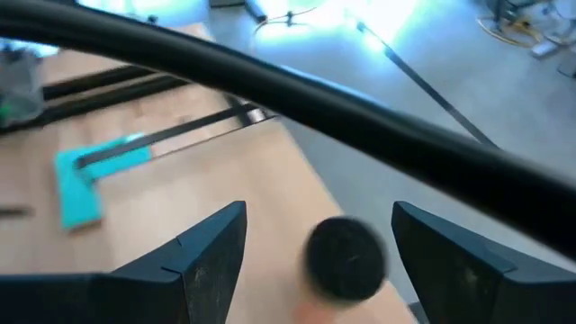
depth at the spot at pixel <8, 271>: 0.356 metres
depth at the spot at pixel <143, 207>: 0.266 metres
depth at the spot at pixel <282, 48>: 2.014 metres
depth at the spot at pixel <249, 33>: 2.076 metres
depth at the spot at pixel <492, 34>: 2.373 metres
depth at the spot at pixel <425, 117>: 1.749 metres
